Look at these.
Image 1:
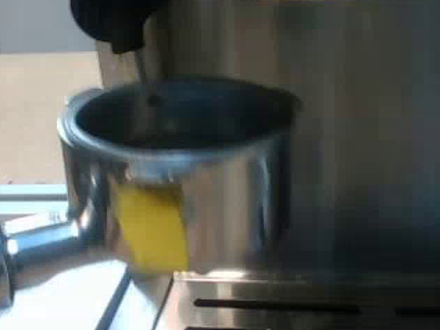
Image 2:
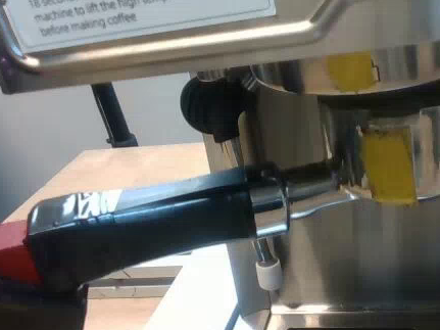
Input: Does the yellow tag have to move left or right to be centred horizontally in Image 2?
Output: left
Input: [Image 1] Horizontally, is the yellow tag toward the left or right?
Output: left
